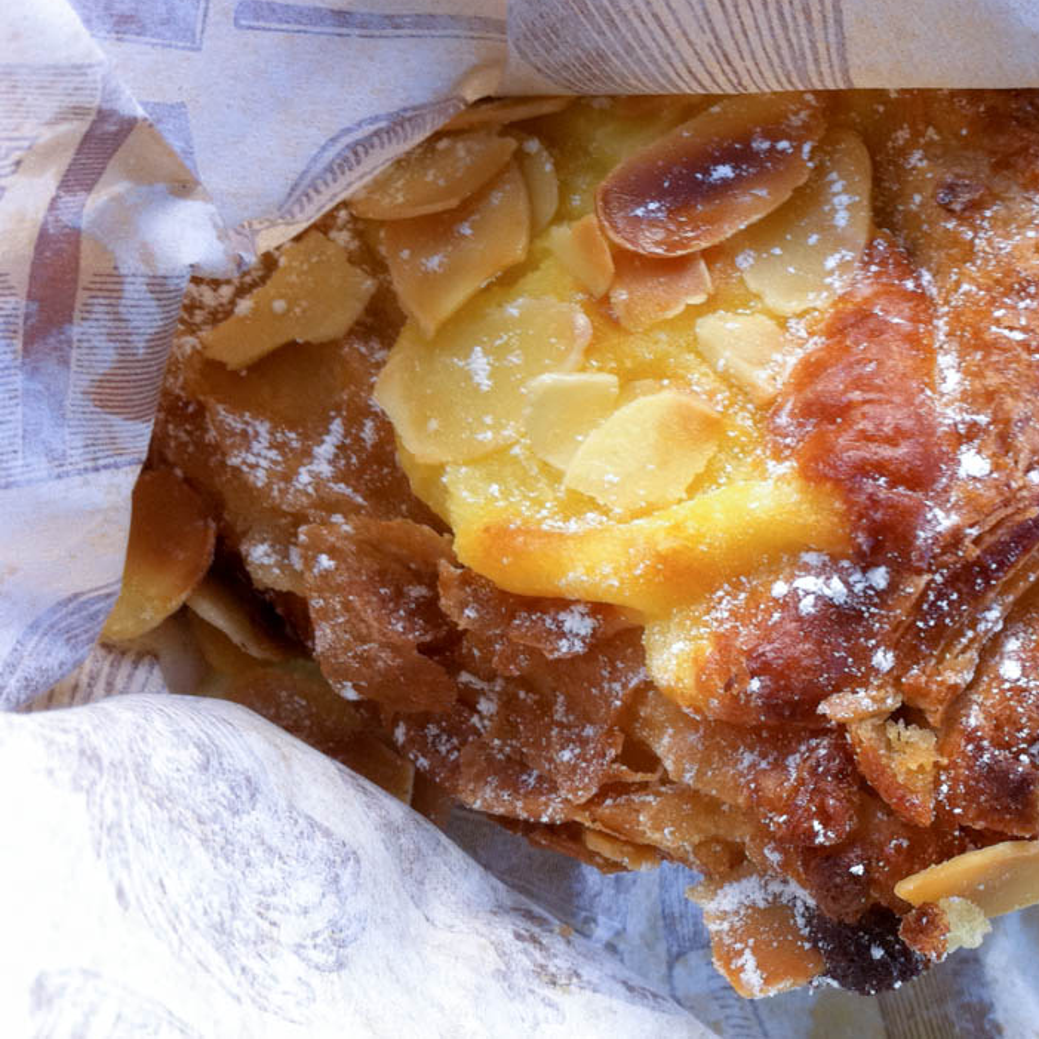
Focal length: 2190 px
Measure the width of the browned almond slice at pixel <710, 174> from the image. Measure in millimeters.
11 millimetres
I need the length of the browned almond slice at pixel <710, 174>. Measure in millimeters.
23 millimetres
